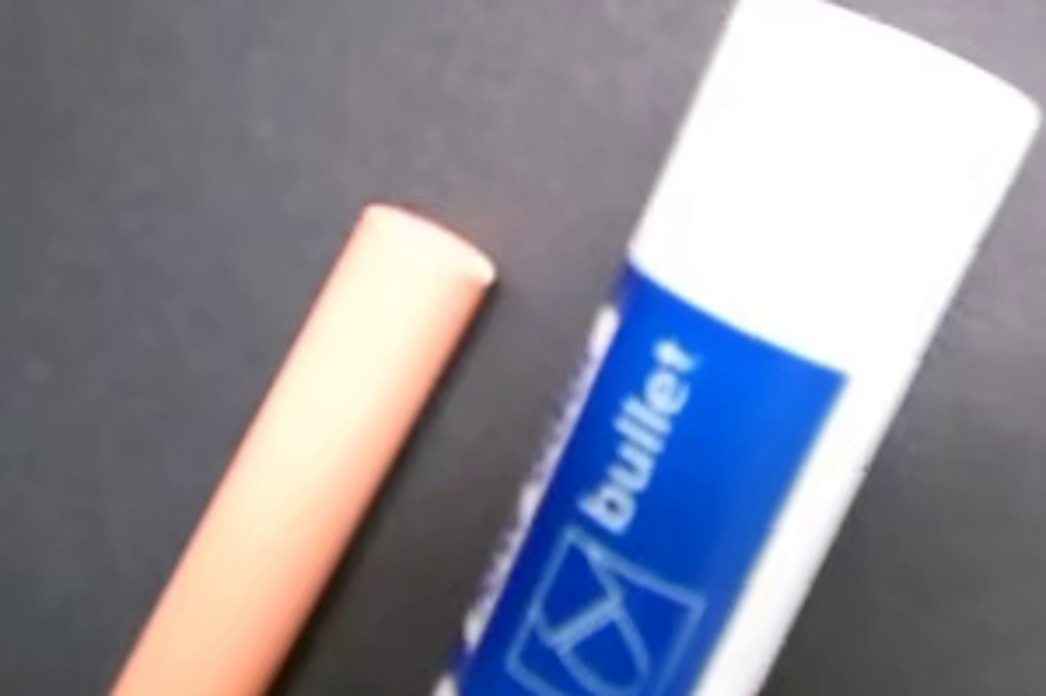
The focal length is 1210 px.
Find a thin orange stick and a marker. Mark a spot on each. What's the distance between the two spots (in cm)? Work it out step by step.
Thin orange stick: pixel (243, 578), depth ≈ 8.4 cm
Marker: pixel (715, 403), depth ≈ 6.1 cm
Difference in the image plane ≈ 3.5 cm
Depth difference = 8.4 - 6.1 = 2.3 cm
Distance = √(difference in the image plane² + depth difference²) = √(3.5² + 2.3²) = 4.2 cm
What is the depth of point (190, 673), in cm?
8.5
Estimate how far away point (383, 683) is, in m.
0.088
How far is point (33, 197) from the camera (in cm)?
9.3
